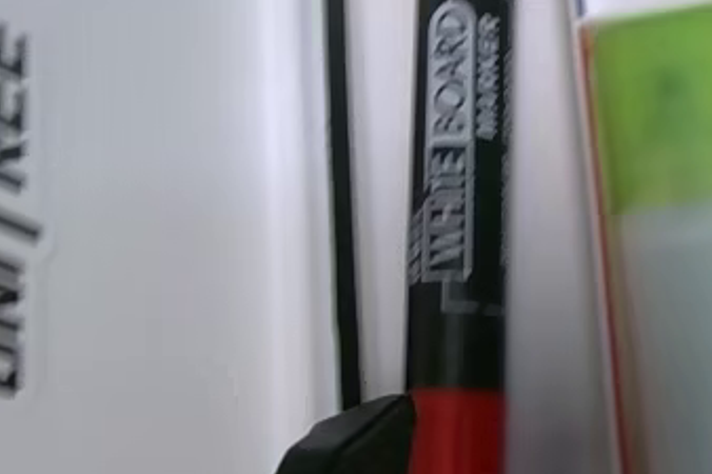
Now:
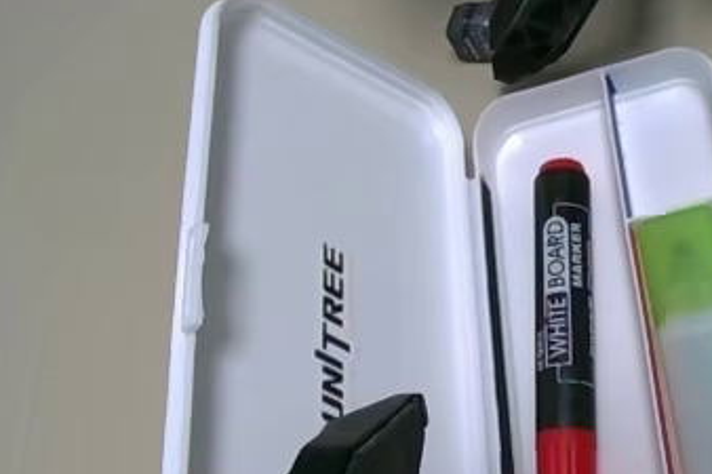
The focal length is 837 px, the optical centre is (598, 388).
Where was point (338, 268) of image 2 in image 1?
[12, 69]
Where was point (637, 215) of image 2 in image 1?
[594, 13]
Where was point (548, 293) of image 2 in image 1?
[434, 145]
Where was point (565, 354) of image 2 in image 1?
[459, 258]
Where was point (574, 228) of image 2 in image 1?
[484, 27]
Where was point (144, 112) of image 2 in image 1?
out of view
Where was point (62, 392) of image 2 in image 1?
out of view
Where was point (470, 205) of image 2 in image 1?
out of view
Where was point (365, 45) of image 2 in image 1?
out of view
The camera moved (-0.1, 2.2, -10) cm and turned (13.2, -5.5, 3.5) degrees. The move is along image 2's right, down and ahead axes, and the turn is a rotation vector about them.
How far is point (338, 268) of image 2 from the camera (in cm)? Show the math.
Match in image 1: (12, 69)
Lens distortion: small
Corrected for the turn = (12, 69) rotated by (-13.2, 5.5, -3.5) degrees = (140, 317)
Disparity in x = 140 - 338 = -198 px
Pixels from centre = 140 - 598 = -458 px
Depth = (focal length * move right - pixels from centre * move ahead) / disparity = (837 * (-0.1) - (-458) * (-10)) / (-198) = (-83.7 - 4580) / (-198) = -4663.7 / (-198) = 23.6 cm
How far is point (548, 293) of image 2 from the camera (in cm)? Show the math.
Match in image 1: (434, 145)
Lens distortion: small
Corrected for the turn = (434, 145) rotated by (-13.2, 5.5, -3.5) degrees = (513, 354)
Disparity in y = 354 - 293 = 61 px
Pixels from centre = 354 - 388 = -34 px
Depth = (focal length * move down - pixels from centre * move ahead) / disparity = (837 * 2.2 - (-34) * (-10)) / 61 = (1841.4 - 340) / 61 = 1501.4 / 61 = 24.6 cm
